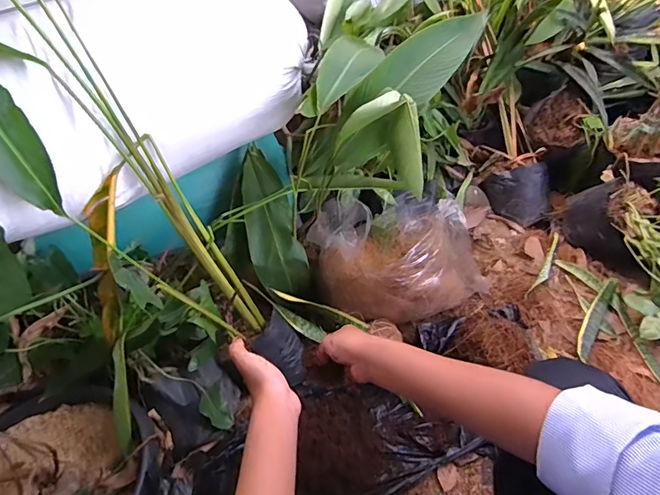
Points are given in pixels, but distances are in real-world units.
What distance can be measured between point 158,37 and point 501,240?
865mm

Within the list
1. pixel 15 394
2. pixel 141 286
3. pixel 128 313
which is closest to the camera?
pixel 141 286

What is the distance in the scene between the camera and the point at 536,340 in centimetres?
94.7

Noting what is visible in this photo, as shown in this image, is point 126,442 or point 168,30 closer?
point 168,30

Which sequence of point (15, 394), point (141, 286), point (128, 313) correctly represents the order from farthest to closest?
point (15, 394)
point (128, 313)
point (141, 286)

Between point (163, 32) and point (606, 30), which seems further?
point (606, 30)

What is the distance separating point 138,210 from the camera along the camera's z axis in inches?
34.58

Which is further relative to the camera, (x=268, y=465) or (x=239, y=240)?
(x=239, y=240)

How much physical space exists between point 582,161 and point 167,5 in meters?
0.996

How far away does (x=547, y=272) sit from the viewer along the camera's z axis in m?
1.023

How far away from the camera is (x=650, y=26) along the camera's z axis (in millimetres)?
1043

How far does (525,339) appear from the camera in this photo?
0.943 m

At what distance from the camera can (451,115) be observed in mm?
1195

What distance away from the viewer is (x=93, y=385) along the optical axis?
34.68 inches

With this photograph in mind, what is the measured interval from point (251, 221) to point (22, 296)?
1.279ft

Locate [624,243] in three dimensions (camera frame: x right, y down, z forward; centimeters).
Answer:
(63.9, -0.9, 93.3)

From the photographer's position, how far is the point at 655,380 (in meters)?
0.856

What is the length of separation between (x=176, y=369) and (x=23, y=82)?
527 millimetres

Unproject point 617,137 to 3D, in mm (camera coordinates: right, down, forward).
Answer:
(705, -269, 1049)

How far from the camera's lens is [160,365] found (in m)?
0.836

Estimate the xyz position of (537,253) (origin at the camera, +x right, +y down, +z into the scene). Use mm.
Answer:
(505, 13, 1053)

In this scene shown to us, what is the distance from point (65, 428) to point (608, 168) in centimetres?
127.4

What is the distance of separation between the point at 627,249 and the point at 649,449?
2.538 feet
